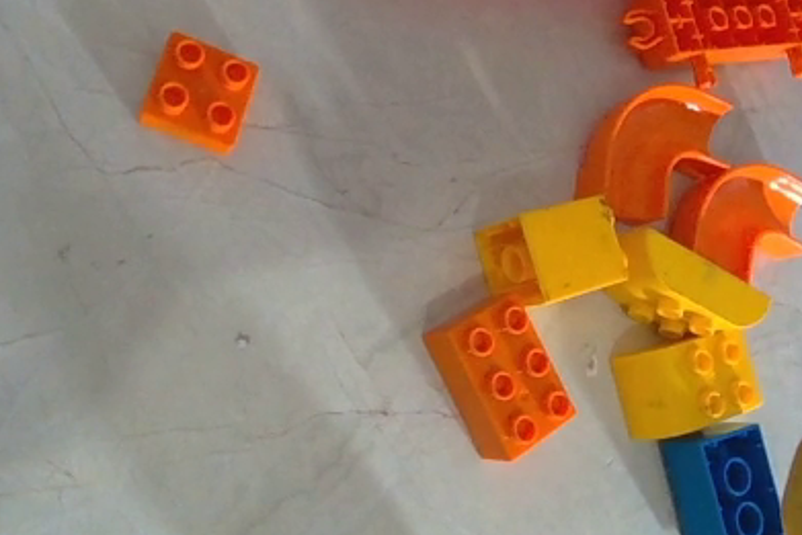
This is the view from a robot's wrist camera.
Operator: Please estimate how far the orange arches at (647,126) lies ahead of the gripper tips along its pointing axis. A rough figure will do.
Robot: Around 0.24 meters forward.
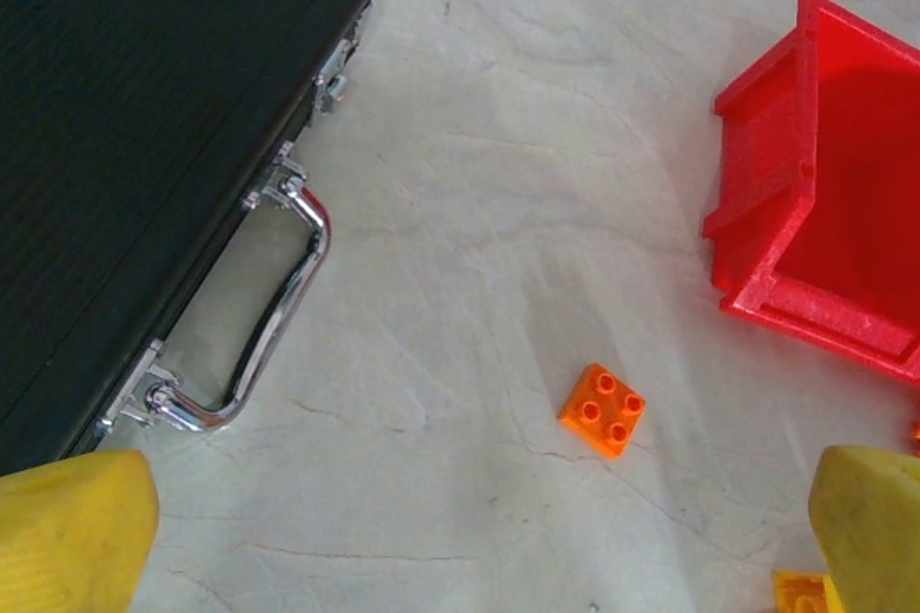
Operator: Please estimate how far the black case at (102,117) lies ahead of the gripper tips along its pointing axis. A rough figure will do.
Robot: Around 0.15 meters forward.
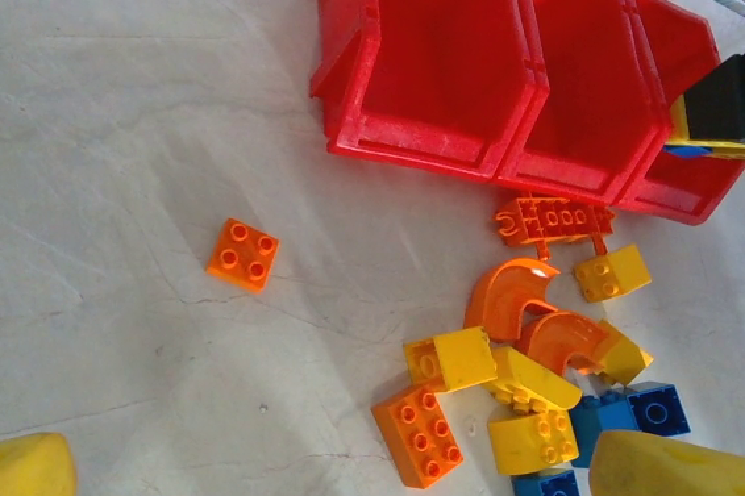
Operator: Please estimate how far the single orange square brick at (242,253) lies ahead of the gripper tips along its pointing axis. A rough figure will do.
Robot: Around 0.18 meters forward.
